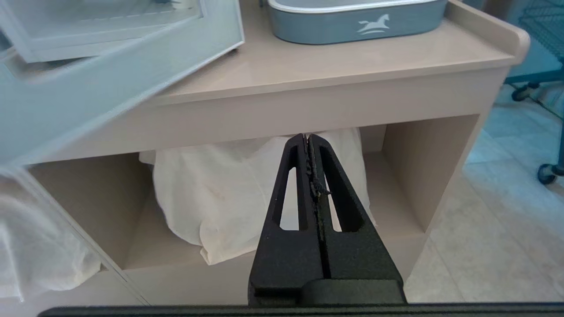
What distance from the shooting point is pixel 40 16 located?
0.50m

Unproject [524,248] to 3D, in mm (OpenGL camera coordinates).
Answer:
(967, -362, -1143)

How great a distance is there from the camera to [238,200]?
70.9 centimetres

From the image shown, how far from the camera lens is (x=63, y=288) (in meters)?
0.74

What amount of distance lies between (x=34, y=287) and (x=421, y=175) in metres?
1.04

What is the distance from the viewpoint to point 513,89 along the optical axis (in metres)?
1.84

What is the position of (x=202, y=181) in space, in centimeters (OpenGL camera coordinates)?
(-19.0, -5.5, -67.5)

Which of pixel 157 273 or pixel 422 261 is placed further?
pixel 422 261

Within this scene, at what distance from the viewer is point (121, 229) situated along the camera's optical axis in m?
0.76

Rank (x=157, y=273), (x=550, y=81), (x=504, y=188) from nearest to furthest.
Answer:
1. (x=157, y=273)
2. (x=504, y=188)
3. (x=550, y=81)

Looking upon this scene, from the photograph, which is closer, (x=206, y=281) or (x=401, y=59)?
(x=401, y=59)

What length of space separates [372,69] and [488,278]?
1.08 meters

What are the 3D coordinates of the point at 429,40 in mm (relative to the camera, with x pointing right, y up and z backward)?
(251, 202, -490)

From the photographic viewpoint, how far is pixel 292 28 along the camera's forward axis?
505 mm

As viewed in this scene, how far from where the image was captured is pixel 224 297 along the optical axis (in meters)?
0.91

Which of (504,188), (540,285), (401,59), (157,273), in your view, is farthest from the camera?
(504,188)

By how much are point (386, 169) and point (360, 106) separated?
0.53 meters

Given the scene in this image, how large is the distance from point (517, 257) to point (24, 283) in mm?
1631

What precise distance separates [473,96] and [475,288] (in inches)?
35.63

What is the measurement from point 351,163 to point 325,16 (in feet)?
1.14

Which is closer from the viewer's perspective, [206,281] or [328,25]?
[328,25]

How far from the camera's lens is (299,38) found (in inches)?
20.12

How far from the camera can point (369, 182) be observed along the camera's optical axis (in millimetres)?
903
